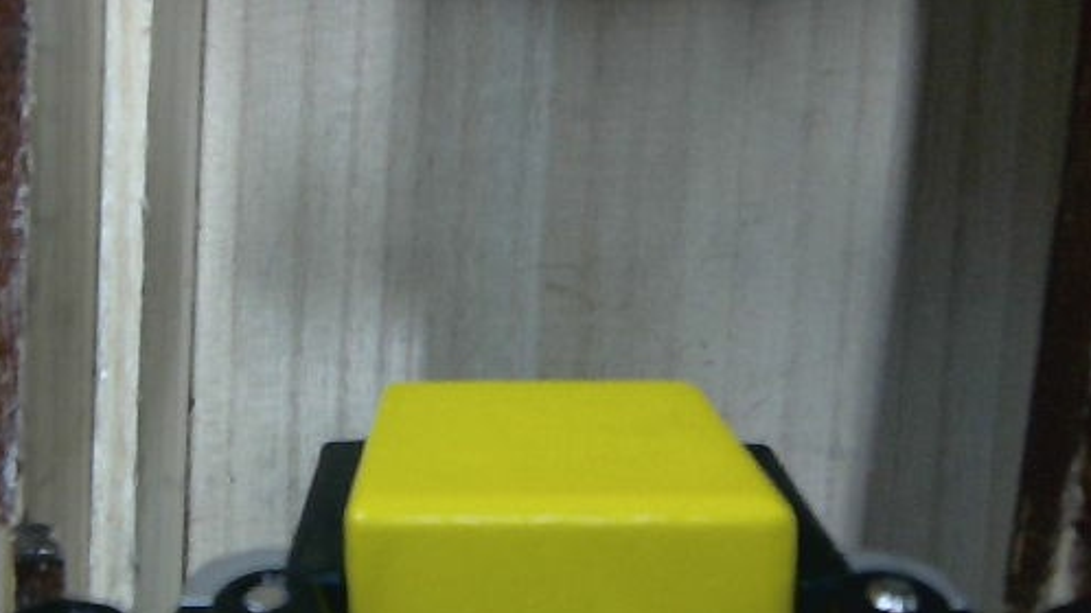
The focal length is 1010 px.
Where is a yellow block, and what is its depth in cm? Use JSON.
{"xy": [555, 537], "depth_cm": 12.1}
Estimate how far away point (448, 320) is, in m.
0.222
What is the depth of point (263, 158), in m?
0.217
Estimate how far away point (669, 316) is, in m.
0.224
